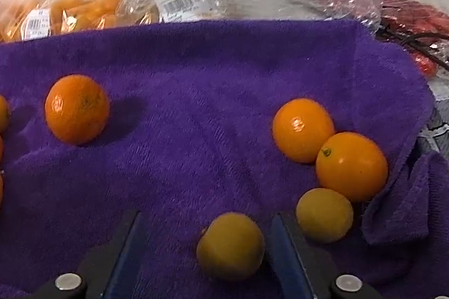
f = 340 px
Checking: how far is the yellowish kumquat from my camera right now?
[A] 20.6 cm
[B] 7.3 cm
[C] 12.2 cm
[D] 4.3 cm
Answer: C
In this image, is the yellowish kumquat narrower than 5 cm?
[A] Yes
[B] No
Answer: A
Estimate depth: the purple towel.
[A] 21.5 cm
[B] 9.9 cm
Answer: A
